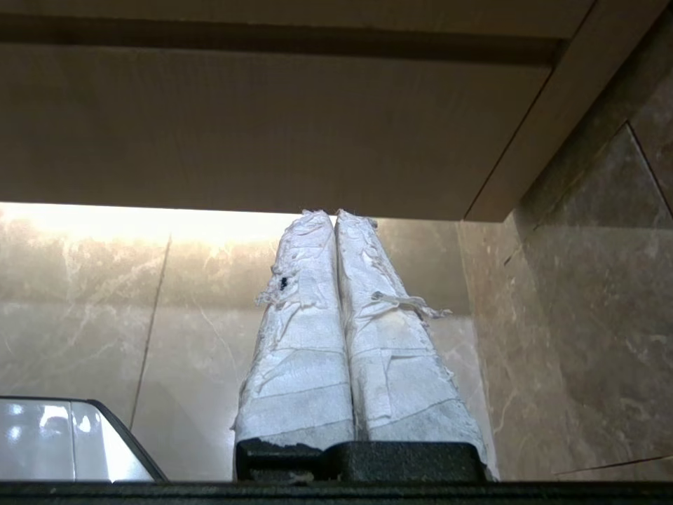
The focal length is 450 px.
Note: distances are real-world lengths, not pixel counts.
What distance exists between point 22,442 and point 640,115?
70.2 centimetres

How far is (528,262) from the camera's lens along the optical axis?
0.651 m

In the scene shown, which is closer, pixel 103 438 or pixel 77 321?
pixel 103 438

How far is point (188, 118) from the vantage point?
0.500 meters

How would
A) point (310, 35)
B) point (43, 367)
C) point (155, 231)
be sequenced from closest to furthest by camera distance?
point (310, 35)
point (43, 367)
point (155, 231)

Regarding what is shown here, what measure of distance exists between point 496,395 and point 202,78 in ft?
2.056

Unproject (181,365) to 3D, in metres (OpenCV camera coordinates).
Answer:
(-0.263, 0.191, 0.734)

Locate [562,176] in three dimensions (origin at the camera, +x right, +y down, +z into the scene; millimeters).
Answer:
(278, -95, 584)

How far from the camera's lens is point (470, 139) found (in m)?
0.548

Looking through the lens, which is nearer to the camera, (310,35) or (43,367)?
(310,35)

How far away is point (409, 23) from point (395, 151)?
167 millimetres

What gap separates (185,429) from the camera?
2.250 ft

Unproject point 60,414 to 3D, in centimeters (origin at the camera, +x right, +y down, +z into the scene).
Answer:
(-29.5, 17.4, 44.7)

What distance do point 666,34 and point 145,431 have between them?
80.8 cm

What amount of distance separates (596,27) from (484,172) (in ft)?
0.666

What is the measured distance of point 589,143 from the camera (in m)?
0.535

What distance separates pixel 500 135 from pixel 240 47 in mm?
312

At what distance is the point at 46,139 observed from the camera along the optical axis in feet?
1.686

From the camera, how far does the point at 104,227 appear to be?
2.787 feet

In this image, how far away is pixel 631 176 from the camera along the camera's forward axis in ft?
1.545

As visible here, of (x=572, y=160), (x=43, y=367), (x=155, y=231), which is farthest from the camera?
(x=155, y=231)

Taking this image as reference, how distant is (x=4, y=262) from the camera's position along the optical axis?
2.578 ft

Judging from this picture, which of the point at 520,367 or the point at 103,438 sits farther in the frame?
the point at 520,367
